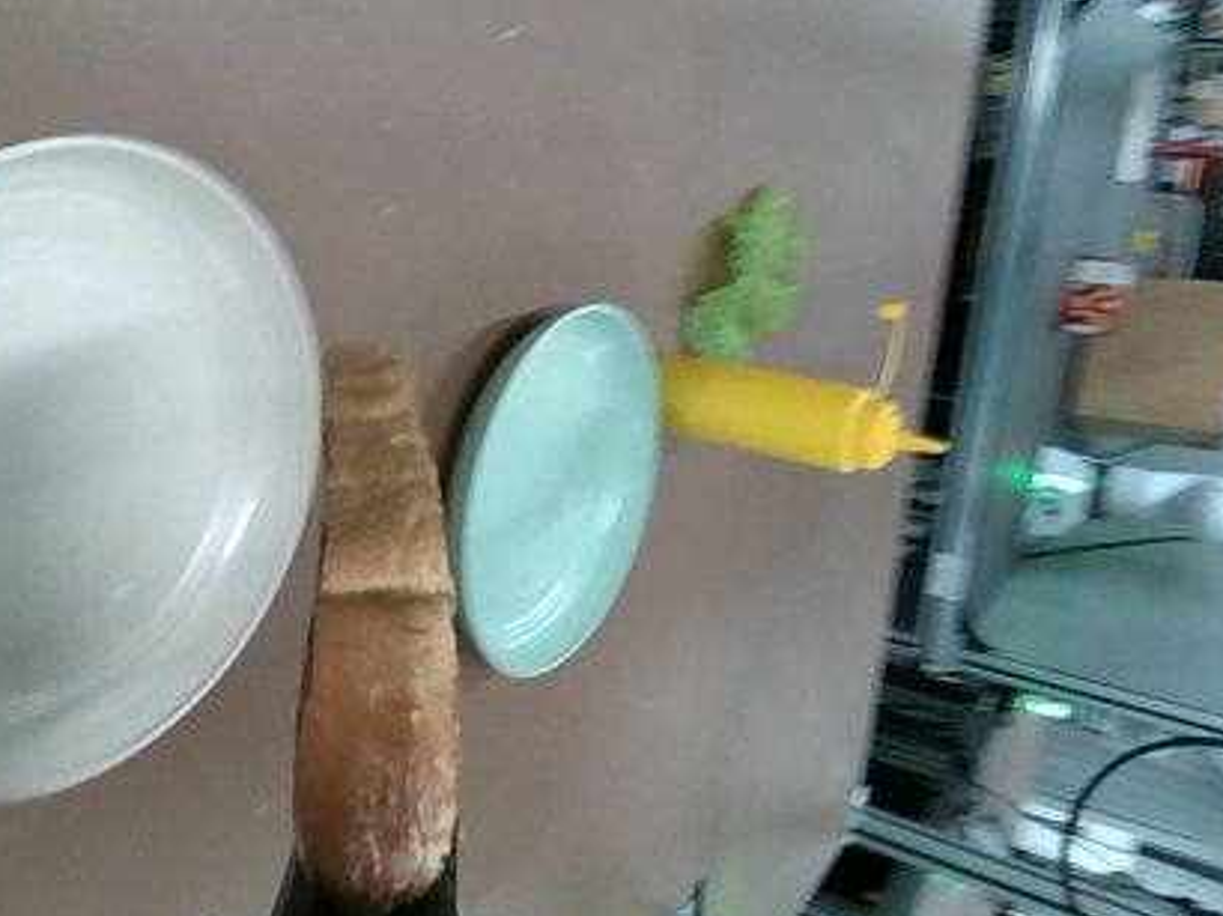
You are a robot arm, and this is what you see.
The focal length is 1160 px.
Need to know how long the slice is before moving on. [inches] 1.5 in.
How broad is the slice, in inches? About 0.7 in.
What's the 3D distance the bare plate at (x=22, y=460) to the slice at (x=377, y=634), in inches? That's roughly 9.7 in.
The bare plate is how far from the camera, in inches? 14.0 in.
